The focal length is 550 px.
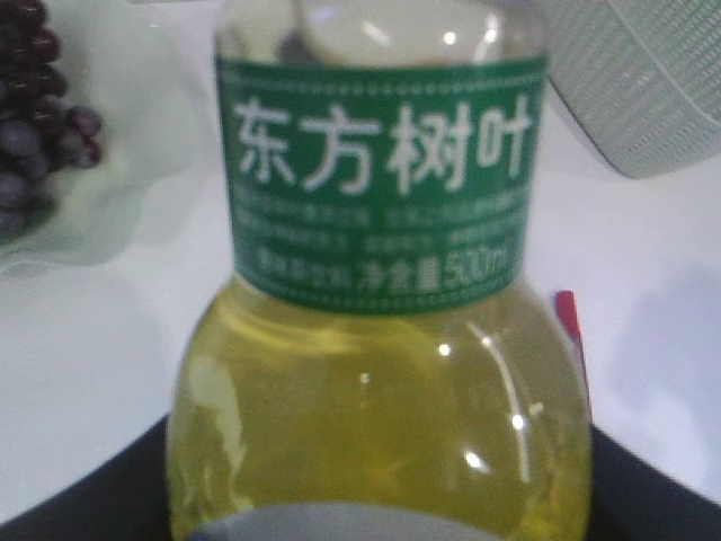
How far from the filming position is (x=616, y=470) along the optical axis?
0.254 ft

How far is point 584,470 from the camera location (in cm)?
7.8

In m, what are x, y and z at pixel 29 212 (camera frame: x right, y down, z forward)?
(-0.177, -0.021, 0.299)

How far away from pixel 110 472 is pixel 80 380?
24.1cm

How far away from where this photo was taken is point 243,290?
34.7 cm

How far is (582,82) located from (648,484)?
17.26 inches

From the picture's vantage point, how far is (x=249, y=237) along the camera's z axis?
357 mm

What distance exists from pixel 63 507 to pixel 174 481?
13mm

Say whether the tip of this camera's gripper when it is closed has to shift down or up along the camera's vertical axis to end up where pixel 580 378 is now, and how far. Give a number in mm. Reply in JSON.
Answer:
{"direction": "down", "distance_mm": 52}

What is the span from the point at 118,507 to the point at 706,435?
0.432 metres

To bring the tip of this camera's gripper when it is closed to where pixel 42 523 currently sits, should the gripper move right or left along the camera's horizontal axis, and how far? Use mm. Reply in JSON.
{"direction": "left", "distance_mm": 39}

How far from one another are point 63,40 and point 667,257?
1.511 ft

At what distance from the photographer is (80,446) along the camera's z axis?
0.910 feet

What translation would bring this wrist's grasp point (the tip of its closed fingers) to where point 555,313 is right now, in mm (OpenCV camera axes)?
(135, 12, 271)

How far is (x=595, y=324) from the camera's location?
15.79 inches

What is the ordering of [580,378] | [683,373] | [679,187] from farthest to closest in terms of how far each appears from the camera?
1. [679,187]
2. [683,373]
3. [580,378]

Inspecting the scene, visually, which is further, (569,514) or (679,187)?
(679,187)

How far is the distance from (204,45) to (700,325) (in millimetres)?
427

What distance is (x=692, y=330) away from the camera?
42.6 centimetres

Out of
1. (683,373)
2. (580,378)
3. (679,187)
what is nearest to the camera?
(580,378)

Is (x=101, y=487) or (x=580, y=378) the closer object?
(x=101, y=487)

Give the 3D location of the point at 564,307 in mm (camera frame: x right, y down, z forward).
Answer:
(142, 38, 388)

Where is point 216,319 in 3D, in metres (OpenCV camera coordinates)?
(-0.084, 0.039, 0.325)

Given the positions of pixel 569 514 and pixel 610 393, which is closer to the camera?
pixel 569 514

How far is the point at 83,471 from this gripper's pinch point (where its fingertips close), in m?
0.219

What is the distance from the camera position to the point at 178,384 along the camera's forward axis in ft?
0.990

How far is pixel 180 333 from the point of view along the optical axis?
1.030 ft
